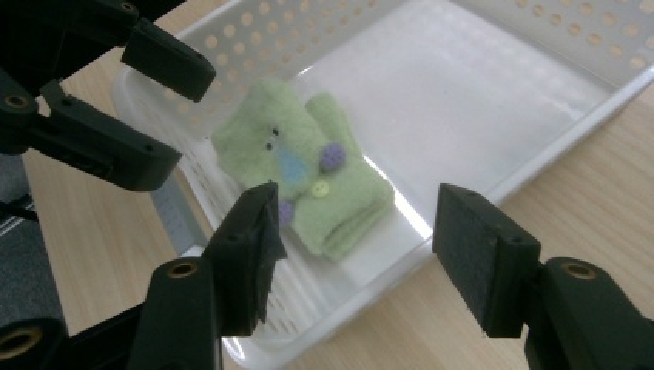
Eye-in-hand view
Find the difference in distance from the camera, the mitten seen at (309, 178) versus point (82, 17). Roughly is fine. Around 5 cm.
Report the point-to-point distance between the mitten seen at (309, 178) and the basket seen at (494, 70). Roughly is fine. Around 17 cm.
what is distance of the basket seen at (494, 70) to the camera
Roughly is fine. Around 25 cm.
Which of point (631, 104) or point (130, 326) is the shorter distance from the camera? Point (130, 326).
